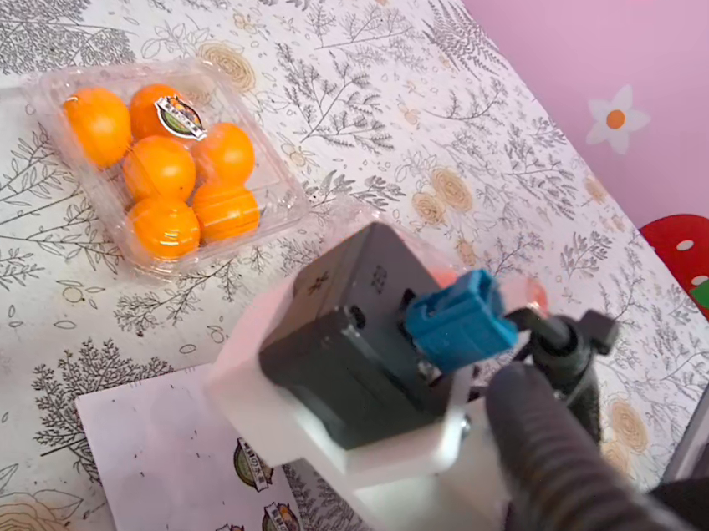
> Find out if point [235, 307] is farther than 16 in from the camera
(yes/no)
no
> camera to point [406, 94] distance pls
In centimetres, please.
Roughly 47.4 cm from the viewpoint.
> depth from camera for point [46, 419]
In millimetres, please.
I'd say 192 mm.
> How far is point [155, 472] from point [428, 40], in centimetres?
My estimate is 45.6 cm.
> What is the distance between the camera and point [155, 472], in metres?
0.202 m from the camera.
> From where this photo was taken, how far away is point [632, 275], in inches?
About 20.7 in from the camera.
